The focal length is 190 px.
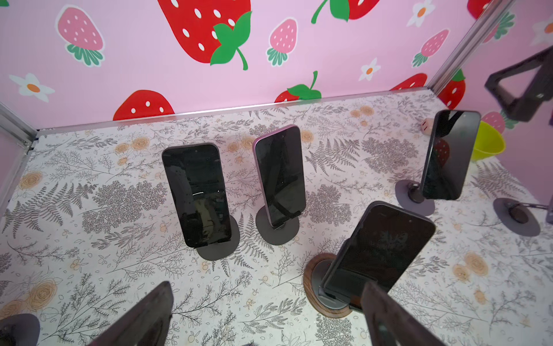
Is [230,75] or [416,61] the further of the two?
[416,61]

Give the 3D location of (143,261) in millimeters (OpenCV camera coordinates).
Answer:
(-221, 131, 340)

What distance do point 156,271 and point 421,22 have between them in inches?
31.61

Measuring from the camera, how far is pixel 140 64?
43.5 cm

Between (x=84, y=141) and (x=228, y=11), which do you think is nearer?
(x=228, y=11)

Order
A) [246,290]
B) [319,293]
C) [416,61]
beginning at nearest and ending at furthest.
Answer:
[319,293] → [246,290] → [416,61]

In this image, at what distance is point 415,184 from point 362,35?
0.37 meters

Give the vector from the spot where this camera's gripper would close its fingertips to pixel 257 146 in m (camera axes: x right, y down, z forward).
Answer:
(-0.014, -0.092, 0.150)

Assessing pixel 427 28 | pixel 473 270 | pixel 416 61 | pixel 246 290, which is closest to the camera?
pixel 246 290

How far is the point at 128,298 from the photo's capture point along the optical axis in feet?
1.03

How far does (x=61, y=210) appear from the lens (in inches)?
14.91

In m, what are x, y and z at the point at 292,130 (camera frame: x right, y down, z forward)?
(0.031, -0.063, 0.259)

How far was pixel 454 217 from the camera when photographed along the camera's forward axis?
0.41 meters

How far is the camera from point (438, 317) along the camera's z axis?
31.8cm

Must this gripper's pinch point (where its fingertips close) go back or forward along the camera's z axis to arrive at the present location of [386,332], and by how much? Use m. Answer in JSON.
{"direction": "back", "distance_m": 0.019}

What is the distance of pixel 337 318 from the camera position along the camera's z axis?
311 millimetres

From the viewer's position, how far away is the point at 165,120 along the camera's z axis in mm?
514

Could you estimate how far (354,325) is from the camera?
1.010ft

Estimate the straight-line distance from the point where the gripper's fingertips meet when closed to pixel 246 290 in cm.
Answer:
26.3

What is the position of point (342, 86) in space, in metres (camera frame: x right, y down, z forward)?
(0.225, -0.271, 0.595)

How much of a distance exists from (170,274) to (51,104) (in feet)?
1.59

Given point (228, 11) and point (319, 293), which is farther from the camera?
point (228, 11)

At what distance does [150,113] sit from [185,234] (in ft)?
1.30

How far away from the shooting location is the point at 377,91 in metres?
0.64

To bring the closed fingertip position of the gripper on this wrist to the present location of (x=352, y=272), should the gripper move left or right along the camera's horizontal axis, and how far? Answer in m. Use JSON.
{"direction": "right", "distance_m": 0.108}

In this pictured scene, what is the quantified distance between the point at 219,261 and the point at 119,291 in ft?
0.53

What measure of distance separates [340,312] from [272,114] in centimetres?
44.6
